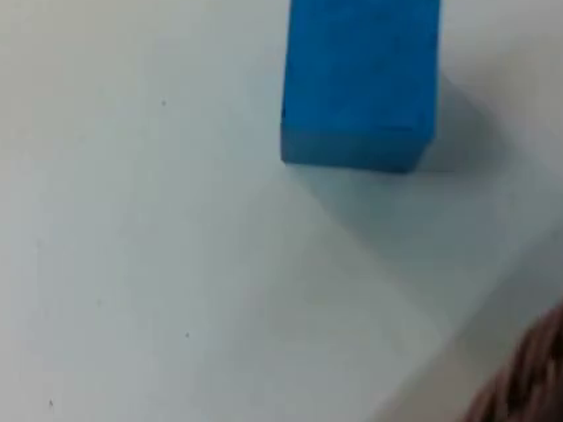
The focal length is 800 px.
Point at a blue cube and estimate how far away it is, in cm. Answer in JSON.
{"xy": [360, 99], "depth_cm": 25.9}
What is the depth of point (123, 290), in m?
0.301
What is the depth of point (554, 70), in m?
0.307
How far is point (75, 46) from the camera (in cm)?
31.5
